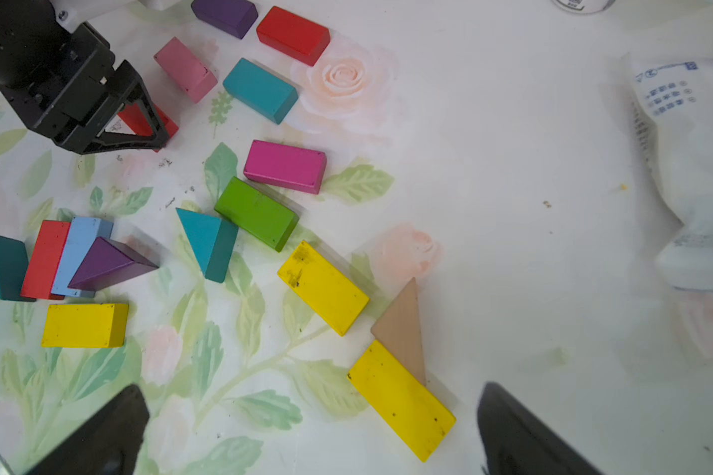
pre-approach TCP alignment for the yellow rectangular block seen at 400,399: right 0.05m, down 0.10m
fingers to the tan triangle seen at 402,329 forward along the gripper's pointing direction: 0.08m
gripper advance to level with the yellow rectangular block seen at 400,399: 0.07m
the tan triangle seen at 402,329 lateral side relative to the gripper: right
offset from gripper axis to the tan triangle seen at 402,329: right 0.05m, down 0.06m
